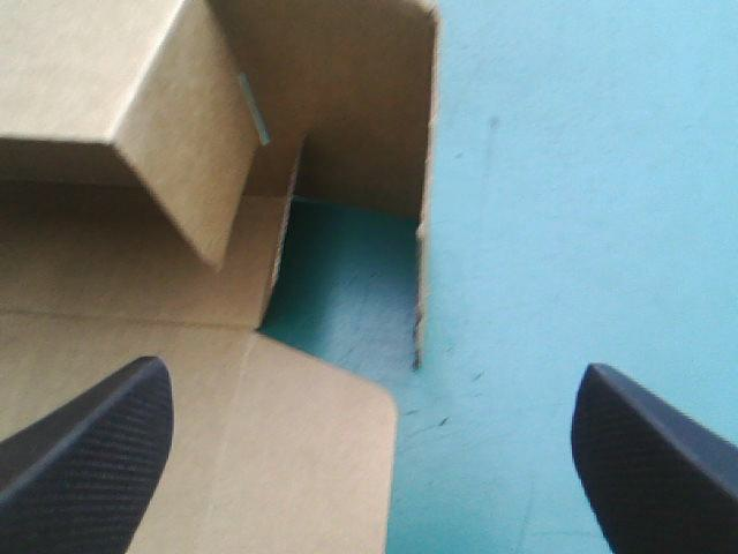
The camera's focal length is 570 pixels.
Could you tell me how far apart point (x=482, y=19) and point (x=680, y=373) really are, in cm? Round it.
They're about 29 cm apart.
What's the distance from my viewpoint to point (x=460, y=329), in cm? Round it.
That's 35 cm.
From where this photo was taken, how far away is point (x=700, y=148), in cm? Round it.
The depth is 38 cm.
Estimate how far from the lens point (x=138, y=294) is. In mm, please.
373 mm, roughly.
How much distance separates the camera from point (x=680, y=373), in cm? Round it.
Depth: 32 cm.
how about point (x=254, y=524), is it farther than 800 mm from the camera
nope
